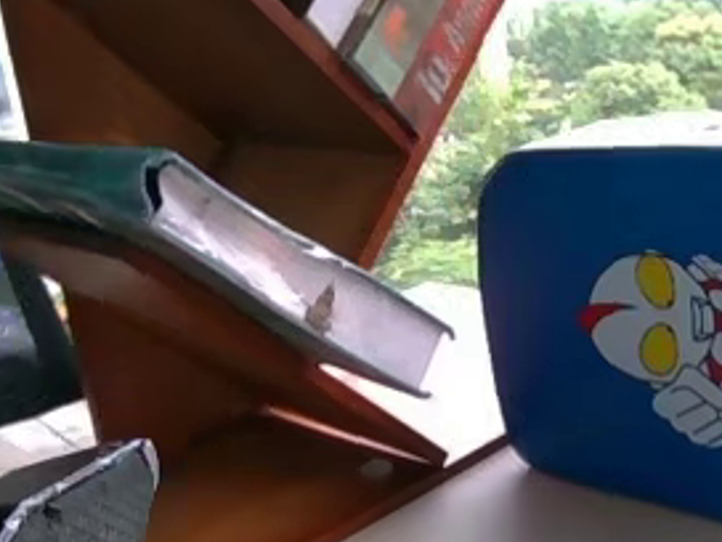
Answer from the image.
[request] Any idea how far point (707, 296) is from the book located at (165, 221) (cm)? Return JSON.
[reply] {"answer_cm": 23.7}
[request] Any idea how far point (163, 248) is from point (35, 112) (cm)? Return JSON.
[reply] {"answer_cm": 23.6}
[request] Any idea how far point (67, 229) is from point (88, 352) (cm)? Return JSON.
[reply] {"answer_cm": 18.6}
